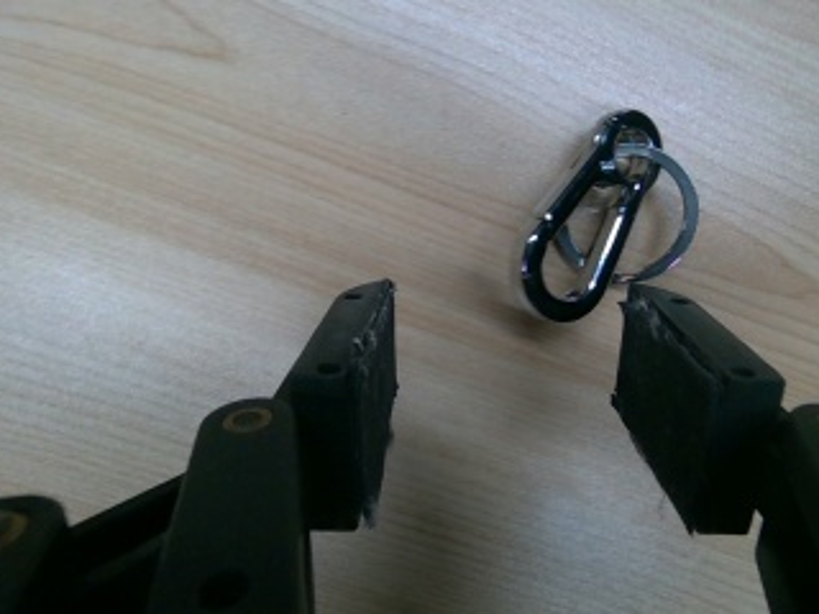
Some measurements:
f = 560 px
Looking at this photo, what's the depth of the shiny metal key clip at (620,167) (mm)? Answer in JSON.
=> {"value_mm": 118}
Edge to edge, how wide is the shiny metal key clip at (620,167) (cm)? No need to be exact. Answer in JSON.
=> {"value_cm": 4}
